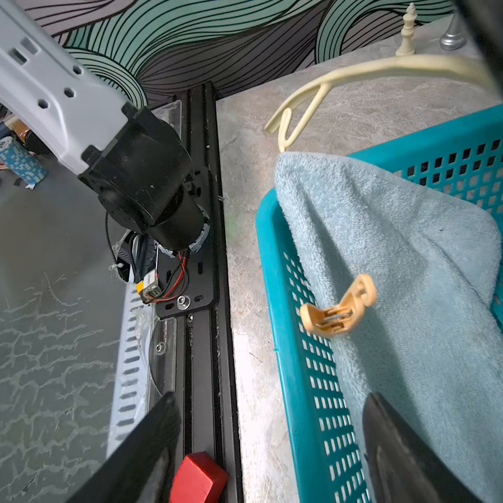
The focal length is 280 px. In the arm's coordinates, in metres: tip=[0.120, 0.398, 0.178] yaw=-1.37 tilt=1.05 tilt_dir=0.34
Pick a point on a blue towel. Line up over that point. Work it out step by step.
Blue towel: pixel (424, 351)
Going straight down, the gripper lands at: (298, 422)
Gap right in the picture ≈ 0.090 m
Gap up in the picture ≈ 0.048 m
Picture right, in the arm's axes = (cos(yaw), sin(yaw)) = (cos(-1.37), sin(-1.37)) = (0.199, -0.980)
Picture up, in the arm's axes = (-sin(yaw), cos(yaw)) = (0.980, 0.199)
Move = gap right * picture right + gap up * picture up = 0.090 * (0.199, -0.980) + 0.048 * (0.980, 0.199) = (0.065, -0.079) m
Target = tip + move = (0.120, 0.398) + (0.065, -0.079) = (0.185, 0.319) m
Distance to move = sqrt(0.065^2 + (-0.079)^2) = 0.102 m
Lined up already (within 0.02 m)? 0.102 >= 0.02, so no
